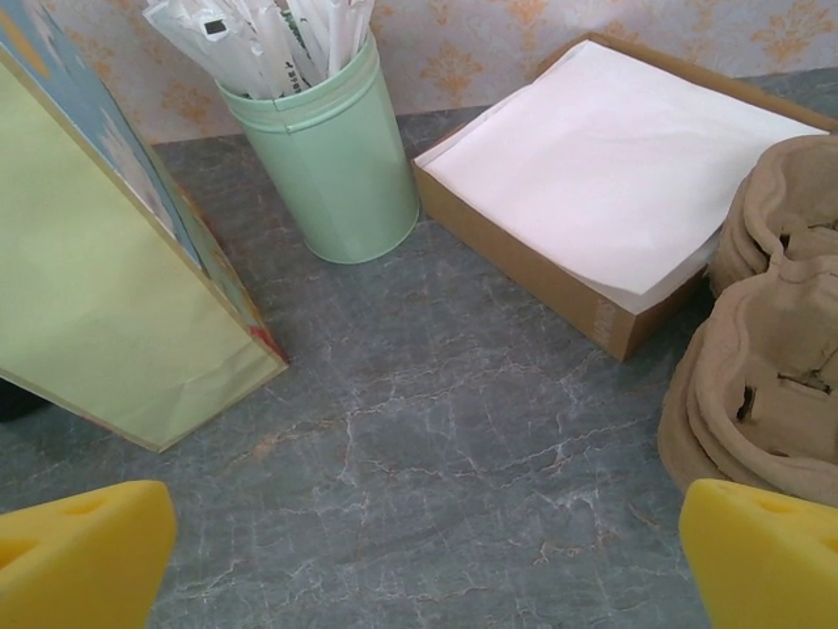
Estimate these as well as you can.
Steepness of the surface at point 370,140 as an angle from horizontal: 88°
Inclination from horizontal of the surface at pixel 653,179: 1°
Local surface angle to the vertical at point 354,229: 0°
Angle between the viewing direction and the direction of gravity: 34°
